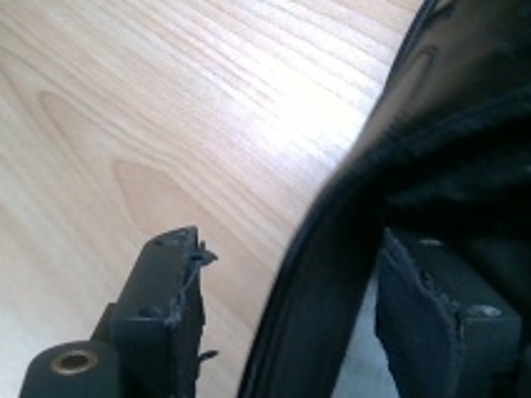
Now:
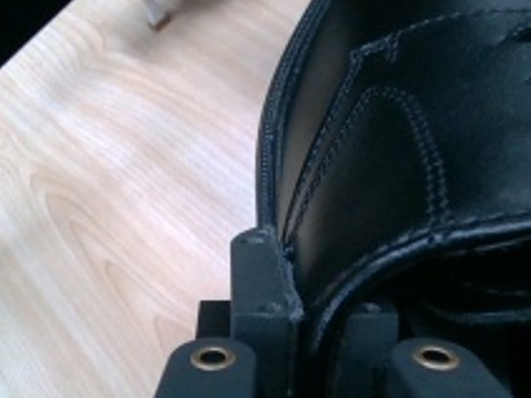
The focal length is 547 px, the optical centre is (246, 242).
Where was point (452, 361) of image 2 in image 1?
on the gripper
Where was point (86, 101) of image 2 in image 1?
out of view
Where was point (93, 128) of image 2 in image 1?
out of view
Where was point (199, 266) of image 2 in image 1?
[175, 85]
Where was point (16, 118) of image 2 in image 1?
out of view
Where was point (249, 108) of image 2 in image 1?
out of view
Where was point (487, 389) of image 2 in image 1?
on the gripper
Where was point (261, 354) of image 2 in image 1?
on the gripper
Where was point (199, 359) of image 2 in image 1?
on the gripper
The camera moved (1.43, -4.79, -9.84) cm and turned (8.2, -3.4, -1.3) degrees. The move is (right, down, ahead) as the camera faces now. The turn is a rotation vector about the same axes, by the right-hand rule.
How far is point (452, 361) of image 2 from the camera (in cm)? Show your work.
Same point in image 1: it moves with the camera, so can't triangulate
Depth by eye ≈ 7.0 cm
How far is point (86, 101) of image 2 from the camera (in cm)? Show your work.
Same point in image 1: out of view, so can't triangulate
Depth by eye ≈ 44.2 cm
